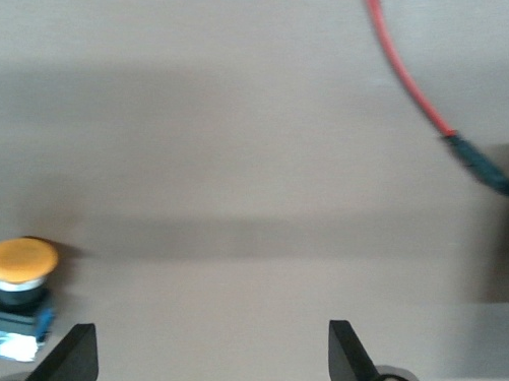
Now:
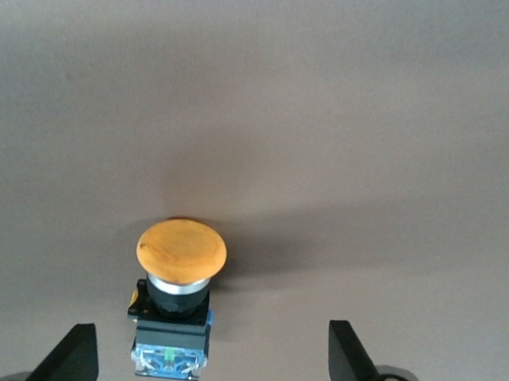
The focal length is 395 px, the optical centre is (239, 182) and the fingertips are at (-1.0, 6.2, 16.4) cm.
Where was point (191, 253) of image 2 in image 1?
[25, 262]
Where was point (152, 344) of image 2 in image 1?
out of view
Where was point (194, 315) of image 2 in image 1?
[30, 309]
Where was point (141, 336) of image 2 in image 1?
out of view
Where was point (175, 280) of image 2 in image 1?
[11, 281]
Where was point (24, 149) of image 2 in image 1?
out of view
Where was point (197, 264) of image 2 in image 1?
[29, 270]
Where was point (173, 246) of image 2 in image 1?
[14, 257]
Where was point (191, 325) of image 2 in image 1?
[24, 316]
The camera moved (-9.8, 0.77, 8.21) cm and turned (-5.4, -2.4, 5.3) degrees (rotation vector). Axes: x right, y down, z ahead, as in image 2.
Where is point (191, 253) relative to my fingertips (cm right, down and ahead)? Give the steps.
In image 1: (25, 262)
Lens distortion: small
Without the rotation = (25, 262) rotated by (5.4, 2.4, -5.3) degrees = (55, 241)
Disparity in x = 55 - 191 = -136 px
Pixels from centre = 55 - 239 = -184 px
Depth = (focal length * move right - pixels from centre * move ahead) / disparity = (395 * (-9.8) - (-184) * 8.21) / (-136) = (-3871 - (-1510.64)) / (-136) = -2360.36 / (-136) = 17.4 cm
Right of the camera = (x - centre x) * depth / focal length = (191 - 239) * 17.4 / 395 = -2.1 cm
Down from the camera = (y - centre y) * depth / focal length = (253 - 182) * 17.4 / 395 = 3.1 cm
From the fingertips = (right, down, depth) - fingertips = (-2.1, 3.1, 17.4) - (-1.0, 6.2, 16.4) = (-1.1, -3.1, 1.0) cm
Between the fingers? no
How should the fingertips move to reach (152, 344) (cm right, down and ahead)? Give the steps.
In image 1: out of view, so can't triangulate
Depth by eye ≈ 18.5 cm
Right of the camera = (x - centre x) * depth / focal length = (152 - 239) * 18.5 / 395 = -4.1 cm
Down from the camera = (y - centre y) * depth / focal length = (344 - 182) * 18.5 / 395 = 7.6 cm
From the fingertips = (right, down, depth) - fingertips = (-4.1, 7.6, 18.5) - (-1.0, 6.2, 16.4) = (-3.1, 1.4, 2.1) cm
Between the fingers? no
